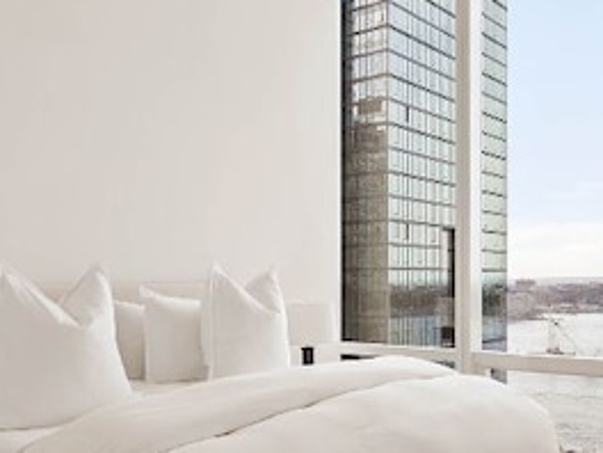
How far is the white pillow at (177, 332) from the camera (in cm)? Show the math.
Edges: (171, 296), (173, 384)
Physical size ≈ 35.6 cm
Size in the image = √((173 - 171)² + (384 - 296)²) = 88 px
Focal length ≈ 860 px
Distance = focal length × physical size / size in the image = 860 × 35.6 / 88 = 347.9 cm
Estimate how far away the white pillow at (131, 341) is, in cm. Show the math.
Edges: (128, 302), (131, 380)
Physical size ≈ 32.4 cm
Size in the image = √((131 - 128)² + (380 - 302)²) = 78 px
Distance = focal length × physical size / size in the image = 860 × 32.4 / 78 = 357.2 cm
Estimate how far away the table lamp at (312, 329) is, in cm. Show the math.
Edges: (312, 302), (312, 362)
Physical size ≈ 30.0 cm
Size in the image = 362 - 302 = 60 px
Distance = focal length × physical size / size in the image = 860 × 30.0 / 60 = 430.0 cm
